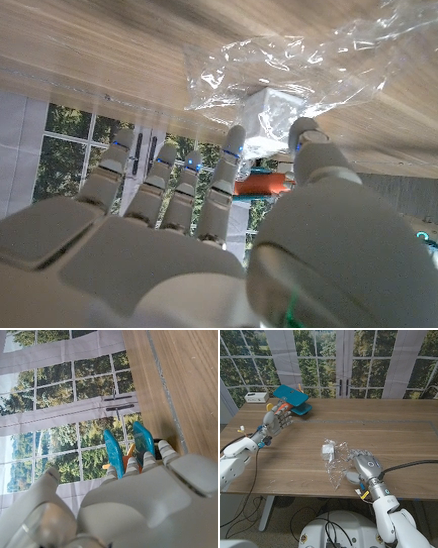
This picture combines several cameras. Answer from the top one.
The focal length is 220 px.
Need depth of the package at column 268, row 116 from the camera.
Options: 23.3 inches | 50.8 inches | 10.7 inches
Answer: 10.7 inches
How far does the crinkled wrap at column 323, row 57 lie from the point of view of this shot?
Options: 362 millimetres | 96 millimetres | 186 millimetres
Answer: 186 millimetres
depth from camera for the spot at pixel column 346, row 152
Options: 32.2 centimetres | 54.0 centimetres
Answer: 54.0 centimetres
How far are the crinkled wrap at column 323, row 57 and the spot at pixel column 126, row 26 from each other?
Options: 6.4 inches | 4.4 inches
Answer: 6.4 inches
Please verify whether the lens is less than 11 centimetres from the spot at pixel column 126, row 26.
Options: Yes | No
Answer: No
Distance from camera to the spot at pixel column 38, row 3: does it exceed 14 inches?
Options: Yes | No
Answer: No
